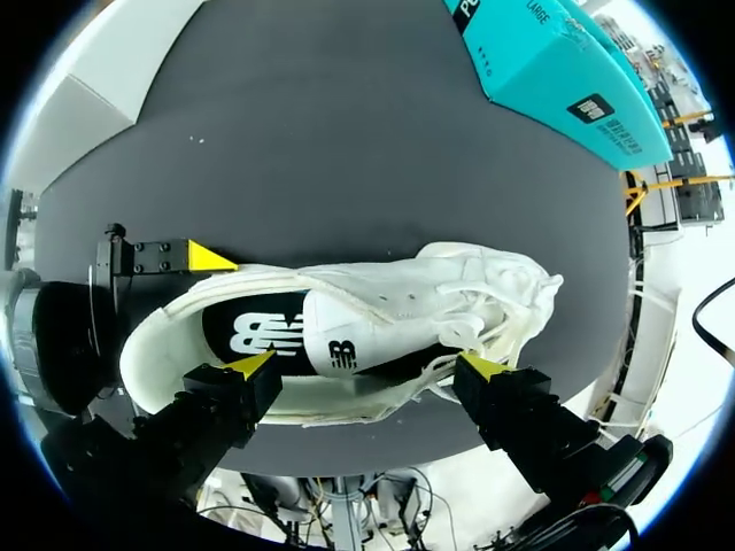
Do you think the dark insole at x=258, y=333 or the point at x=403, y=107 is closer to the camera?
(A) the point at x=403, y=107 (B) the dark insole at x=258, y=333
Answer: B
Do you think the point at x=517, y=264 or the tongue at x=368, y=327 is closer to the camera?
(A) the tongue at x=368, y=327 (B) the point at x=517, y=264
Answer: A
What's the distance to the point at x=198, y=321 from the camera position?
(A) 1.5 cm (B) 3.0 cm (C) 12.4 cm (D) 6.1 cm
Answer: C
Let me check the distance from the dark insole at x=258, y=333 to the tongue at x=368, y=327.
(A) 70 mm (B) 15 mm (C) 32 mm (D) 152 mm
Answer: A
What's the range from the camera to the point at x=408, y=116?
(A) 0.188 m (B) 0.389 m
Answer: A
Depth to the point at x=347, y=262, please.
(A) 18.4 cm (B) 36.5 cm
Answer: A
